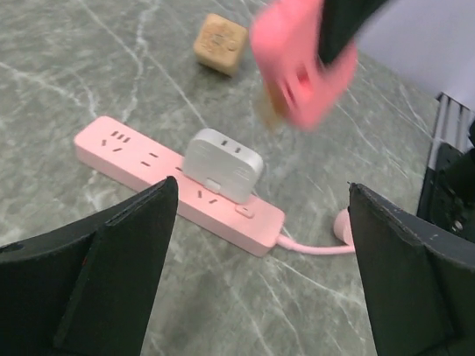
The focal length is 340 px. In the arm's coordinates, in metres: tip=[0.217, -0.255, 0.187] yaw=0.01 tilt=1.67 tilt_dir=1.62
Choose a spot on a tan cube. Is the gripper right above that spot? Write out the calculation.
Tan cube: pixel (219, 45)
Spot straight below the gripper: (190, 321)
Error right in the picture: about -0.033 m, after correcting for the viewing angle (in raw pixels, the point is right of the landing spot)
Error up in the picture: about 0.300 m
Picture right, in the arm's axes = (cos(yaw), sin(yaw)) = (cos(0.01), sin(0.01)) = (1.000, 0.010)
Picture up, in the arm's axes = (-sin(yaw), cos(yaw)) = (-0.010, 1.000)
Move = error right * picture right + error up * picture up = -0.033 * (1.000, 0.010) + 0.300 * (-0.010, 1.000) = (-0.036, 0.300) m
Target = tip + move = (0.217, -0.255) + (-0.036, 0.300) = (0.181, 0.045) m
Distance to move = sqrt((-0.036)^2 + 0.300^2) = 0.302 m
Lined up (within 0.02 m)? 0.302 >= 0.02, so no
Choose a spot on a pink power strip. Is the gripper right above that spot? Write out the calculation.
Pink power strip: pixel (114, 150)
Spot straight below the gripper: (190, 321)
Error right in the picture: about -0.098 m
Error up in the picture: about 0.122 m
Picture right, in the arm's axes = (cos(yaw), sin(yaw)) = (cos(0.01), sin(0.01)) = (1.000, 0.010)
Picture up, in the arm's axes = (-sin(yaw), cos(yaw)) = (-0.010, 1.000)
Move = error right * picture right + error up * picture up = -0.098 * (1.000, 0.010) + 0.122 * (-0.010, 1.000) = (-0.099, 0.121) m
Target = tip + move = (0.217, -0.255) + (-0.099, 0.121) = (0.118, -0.134) m
Distance to move = sqrt((-0.099)^2 + 0.121^2) = 0.156 m
Lined up (within 0.02 m)? 0.156 >= 0.02, so no
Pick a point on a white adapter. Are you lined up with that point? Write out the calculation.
White adapter: pixel (221, 164)
Spot straight below the gripper: (190, 321)
Error right in the picture: about -0.006 m, after correcting for the viewing angle (in raw pixels, the point is right of the landing spot)
Error up in the picture: about 0.101 m
Picture right, in the arm's axes = (cos(yaw), sin(yaw)) = (cos(0.01), sin(0.01)) = (1.000, 0.010)
Picture up, in the arm's axes = (-sin(yaw), cos(yaw)) = (-0.010, 1.000)
Move = error right * picture right + error up * picture up = -0.006 * (1.000, 0.010) + 0.101 * (-0.010, 1.000) = (-0.007, 0.101) m
Target = tip + move = (0.217, -0.255) + (-0.007, 0.101) = (0.210, -0.154) m
Distance to move = sqrt((-0.007)^2 + 0.101^2) = 0.101 m
Lined up (within 0.02 m)? 0.101 >= 0.02, so no
